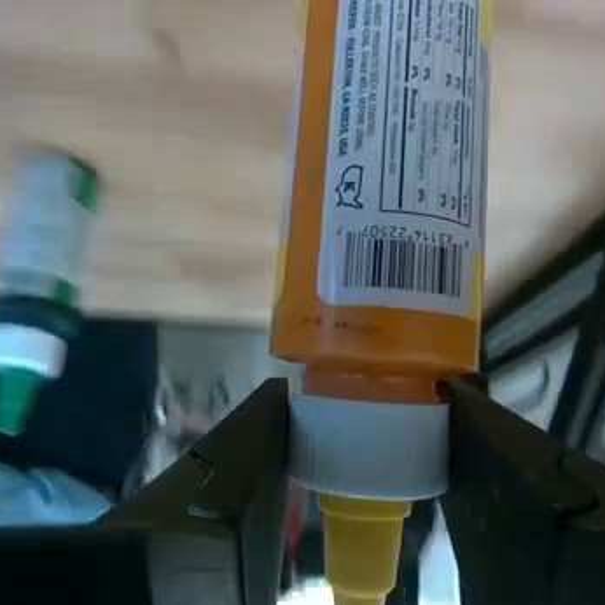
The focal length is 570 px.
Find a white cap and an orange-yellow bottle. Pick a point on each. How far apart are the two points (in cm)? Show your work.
White cap: pixel (368, 446), depth ≈ 8.5 cm
Orange-yellow bottle: pixel (380, 264), depth ≈ 8.4 cm
Offset in the image plane ≈ 2.7 cm
Depth offset = 8.5 − 8.4 = 0.1 cm
Total distance = √(offset in the image plane² + depth offset²) = √(2.7² + 0.1²) = 2.7 cm
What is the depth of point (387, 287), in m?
0.083
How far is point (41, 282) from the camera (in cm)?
23.2
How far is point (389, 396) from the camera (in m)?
0.086
